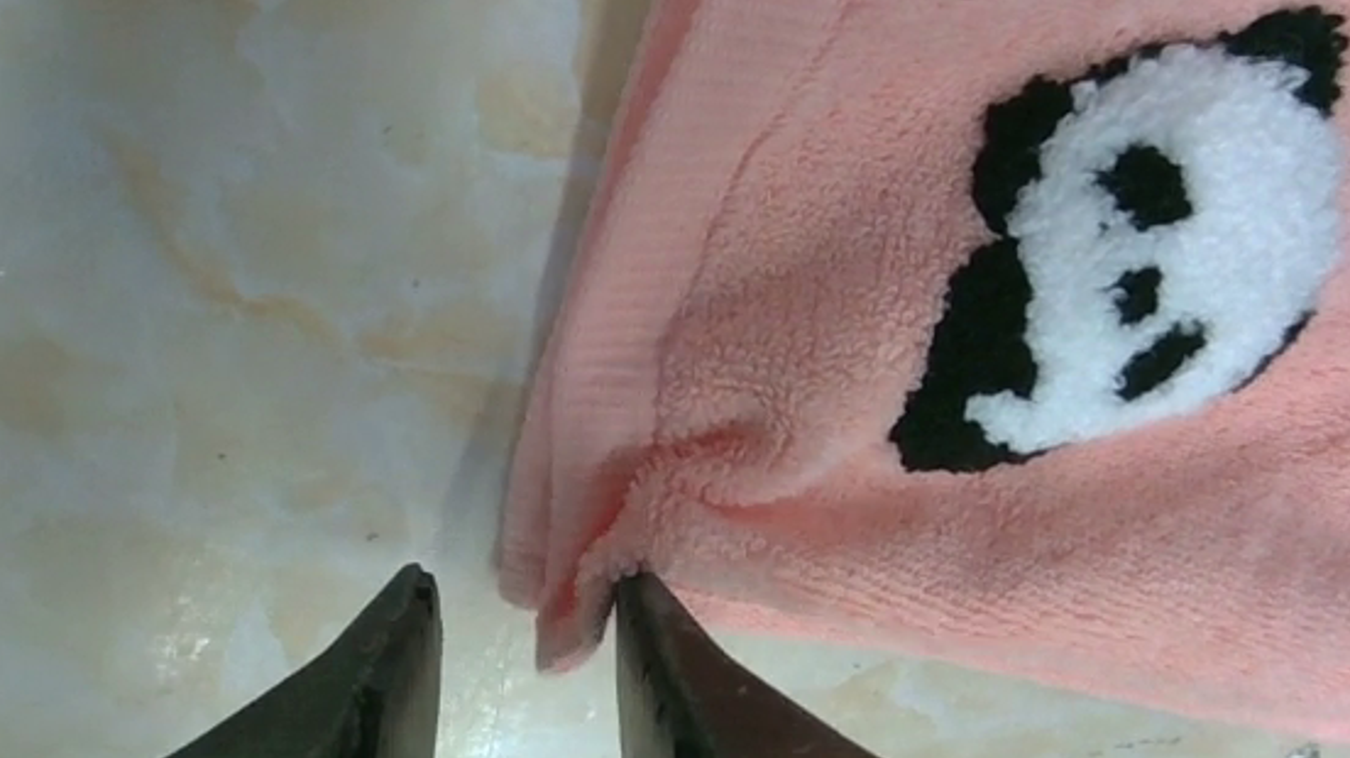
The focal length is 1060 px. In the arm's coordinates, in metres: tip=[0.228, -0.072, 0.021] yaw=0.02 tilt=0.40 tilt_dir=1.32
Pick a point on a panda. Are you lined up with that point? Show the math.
Panda: at (1160, 165)
Where the gripper would land: (518, 558)
Gap right in the picture ≈ 0.073 m
Gap up in the picture ≈ 0.061 m
Picture right, in the arm's axes = (cos(yaw), sin(yaw)) = (cos(0.02), sin(0.02)) = (1.000, 0.020)
Picture up, in the arm's axes = (-sin(yaw), cos(yaw)) = (-0.020, 1.000)
Move = gap right × picture right + gap up × picture up = 0.073 × (1.000, 0.020) + 0.061 × (-0.020, 1.000) = (0.072, 0.062) m
New position = tip + move = (0.228, -0.072) + (0.072, 0.062) = (0.300, -0.010) m
Distance to move = √(0.072² + 0.062²) = 0.095 m
Lined up (within 0.02 m)? 0.095 ≥ 0.02, so no
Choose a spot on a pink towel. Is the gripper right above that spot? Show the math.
Pink towel: at (1038, 392)
Where the gripper would land: (518, 558)
Gap right in the picture ≈ 0.066 m
Gap up in the picture ≈ 0.032 m
Picture right, in the arm's axes = (cos(yaw), sin(yaw)) = (cos(0.02), sin(0.02)) = (1.000, 0.020)
Picture up, in the arm's axes = (-sin(yaw), cos(yaw)) = (-0.020, 1.000)
Move = gap right × picture right + gap up × picture up = 0.066 × (1.000, 0.020) + 0.032 × (-0.020, 1.000) = (0.065, 0.033) m
New position = tip + move = (0.228, -0.072) + (0.065, 0.033) = (0.293, -0.039) m
Distance to move = √(0.065² + 0.033²) = 0.073 m
Lined up (within 0.02 m)? 0.073 ≥ 0.02, so no
